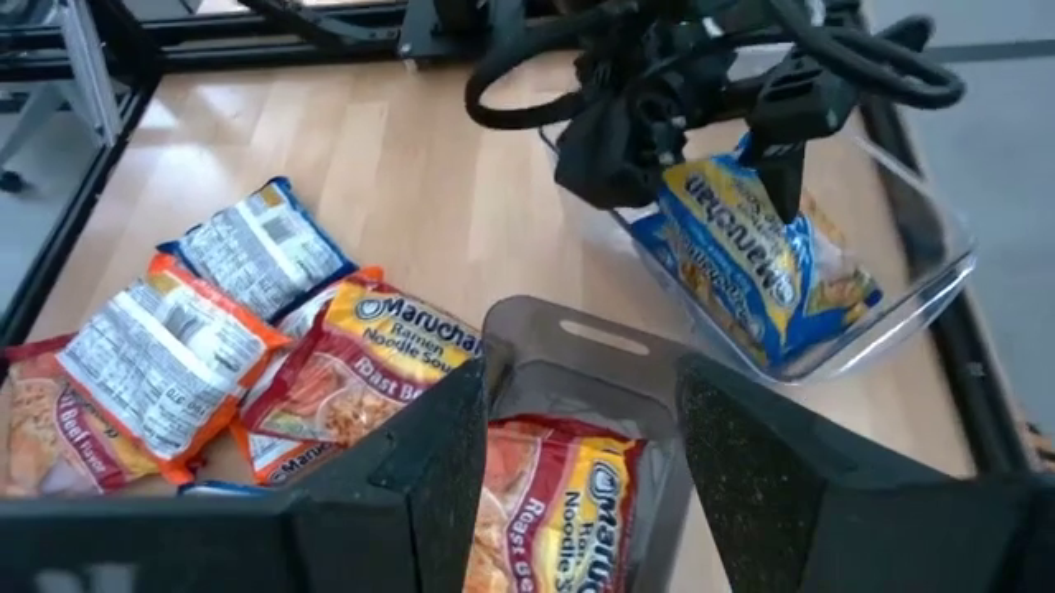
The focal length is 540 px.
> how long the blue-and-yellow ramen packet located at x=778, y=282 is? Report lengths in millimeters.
147mm
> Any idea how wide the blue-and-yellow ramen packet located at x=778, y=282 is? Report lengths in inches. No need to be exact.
4in
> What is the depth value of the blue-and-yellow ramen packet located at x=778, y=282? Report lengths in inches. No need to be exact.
13in
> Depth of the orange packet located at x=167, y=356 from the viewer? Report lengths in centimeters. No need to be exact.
35cm
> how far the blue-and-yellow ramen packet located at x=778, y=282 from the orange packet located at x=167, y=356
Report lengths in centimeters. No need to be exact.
40cm
